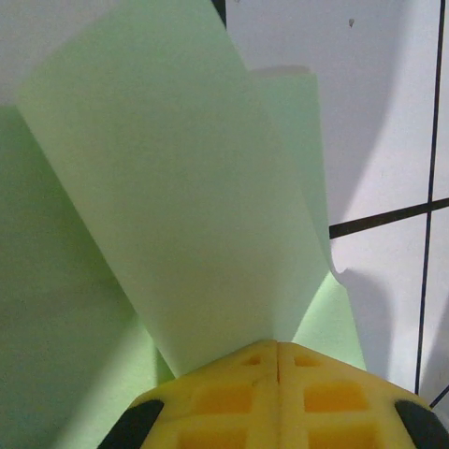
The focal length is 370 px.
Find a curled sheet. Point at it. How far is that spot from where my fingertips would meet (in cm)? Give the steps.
Where the fingertips would meet: pixel (273, 361), depth: about 9.4 cm
Curled sheet: pixel (148, 117), depth: about 6.1 cm
Forward = object depth - fingertip depth = 6.1 - 9.4 = -3.3 cm
Right of the fingertips: about -2.1 cm
Down from the fingertips: about -5.2 cm
Total distance = sqrt(forward^2 + right^2 + down^2) = sqrt((-3.3)^2 + (-2.1)^2 + (-5.2)^2) = 6.5 cm
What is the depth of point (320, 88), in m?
0.095
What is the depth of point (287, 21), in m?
0.084
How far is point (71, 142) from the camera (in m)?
0.054
